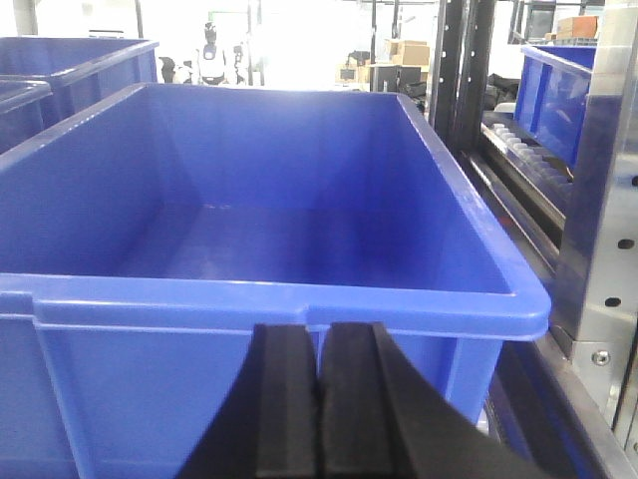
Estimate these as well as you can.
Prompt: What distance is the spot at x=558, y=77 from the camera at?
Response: The spot at x=558, y=77 sits about 94.4 cm away.

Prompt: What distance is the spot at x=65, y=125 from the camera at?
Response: The spot at x=65, y=125 sits about 45.8 cm away.

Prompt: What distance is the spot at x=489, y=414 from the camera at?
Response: The spot at x=489, y=414 sits about 46.2 cm away.

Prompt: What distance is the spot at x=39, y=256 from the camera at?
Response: The spot at x=39, y=256 sits about 39.6 cm away.

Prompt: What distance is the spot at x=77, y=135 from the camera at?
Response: The spot at x=77, y=135 sits about 46.1 cm away.

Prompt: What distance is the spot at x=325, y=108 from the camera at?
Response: The spot at x=325, y=108 sits about 65.7 cm away.

